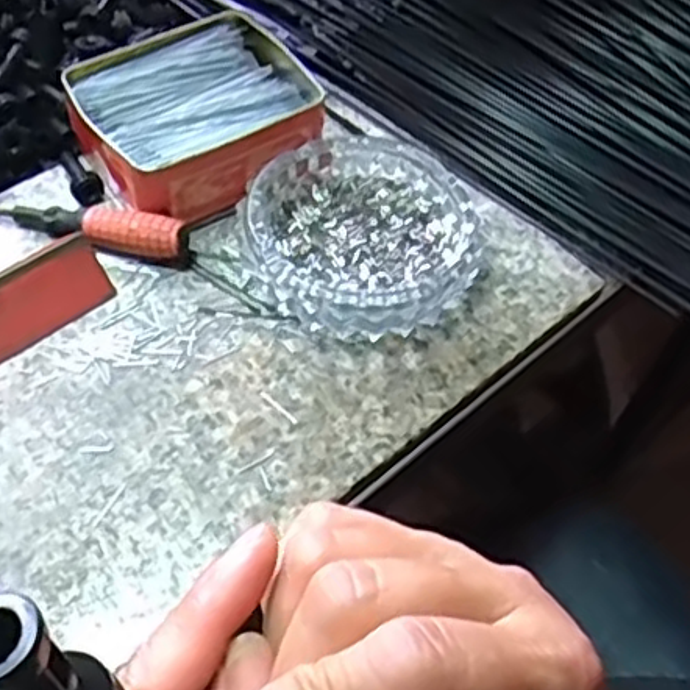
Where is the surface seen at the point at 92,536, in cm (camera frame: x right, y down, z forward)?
(-10.7, 8.1, 37.9)

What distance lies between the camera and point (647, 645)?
50.7 centimetres

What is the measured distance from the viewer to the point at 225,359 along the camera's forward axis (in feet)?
1.438

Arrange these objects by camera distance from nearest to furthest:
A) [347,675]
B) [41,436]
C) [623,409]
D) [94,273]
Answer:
[347,675] → [41,436] → [94,273] → [623,409]

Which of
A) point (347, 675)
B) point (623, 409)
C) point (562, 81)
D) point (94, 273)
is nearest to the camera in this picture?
point (347, 675)

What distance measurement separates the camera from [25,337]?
0.432 metres

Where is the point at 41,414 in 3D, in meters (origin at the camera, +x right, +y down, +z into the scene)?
(-0.141, 0.032, 0.413)

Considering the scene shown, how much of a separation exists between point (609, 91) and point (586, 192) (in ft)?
0.269

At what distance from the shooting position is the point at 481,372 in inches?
17.59

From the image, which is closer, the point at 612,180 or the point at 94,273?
the point at 94,273

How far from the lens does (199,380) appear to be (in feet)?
1.412

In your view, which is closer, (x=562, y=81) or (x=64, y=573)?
(x=64, y=573)

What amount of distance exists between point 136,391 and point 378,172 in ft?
0.612

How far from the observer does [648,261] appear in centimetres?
49.6

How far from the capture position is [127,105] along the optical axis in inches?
19.19

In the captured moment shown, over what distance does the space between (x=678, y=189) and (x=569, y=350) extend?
68.5 centimetres

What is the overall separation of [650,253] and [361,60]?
22.1cm

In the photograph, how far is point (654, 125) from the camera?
551 millimetres

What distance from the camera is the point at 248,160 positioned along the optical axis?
0.480 meters

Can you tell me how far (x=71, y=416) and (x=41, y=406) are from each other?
0.050 ft

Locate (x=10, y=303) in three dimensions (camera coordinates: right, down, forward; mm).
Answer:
(-163, -20, 429)

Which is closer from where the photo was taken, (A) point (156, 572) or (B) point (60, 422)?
(A) point (156, 572)
